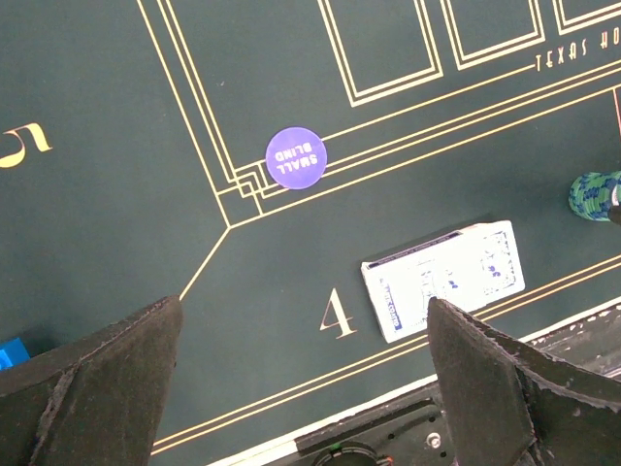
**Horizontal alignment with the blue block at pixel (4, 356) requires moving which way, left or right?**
left

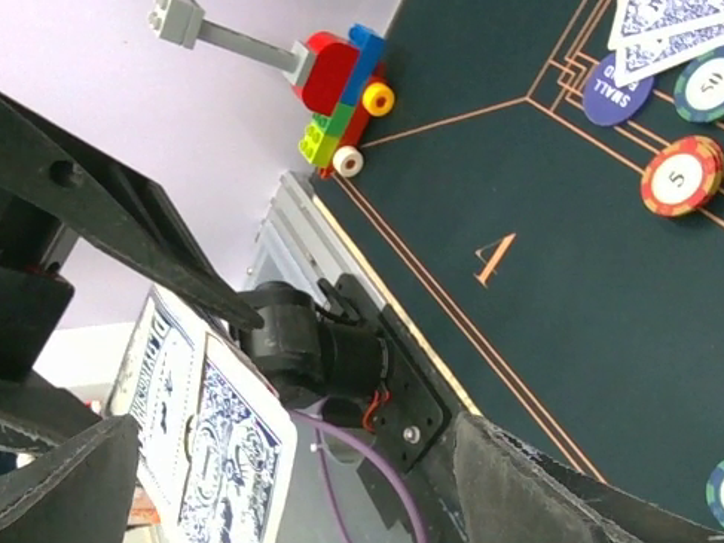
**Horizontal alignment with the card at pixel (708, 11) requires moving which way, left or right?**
right

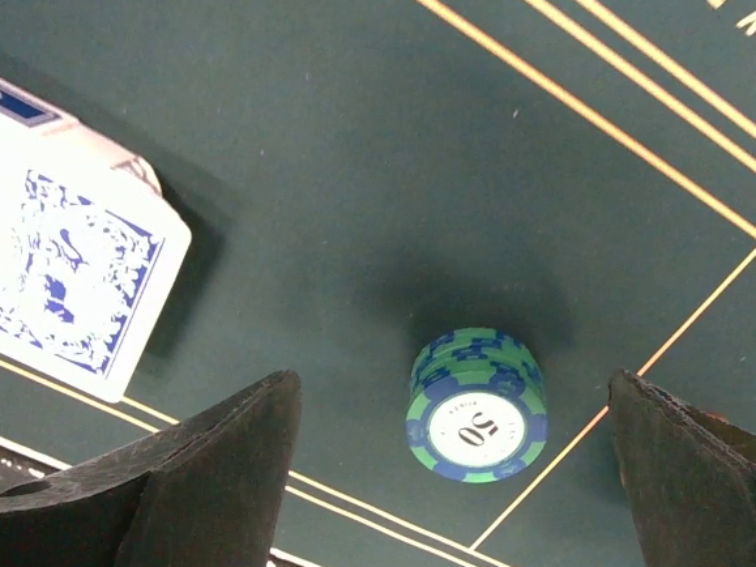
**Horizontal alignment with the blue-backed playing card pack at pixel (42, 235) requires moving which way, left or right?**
left

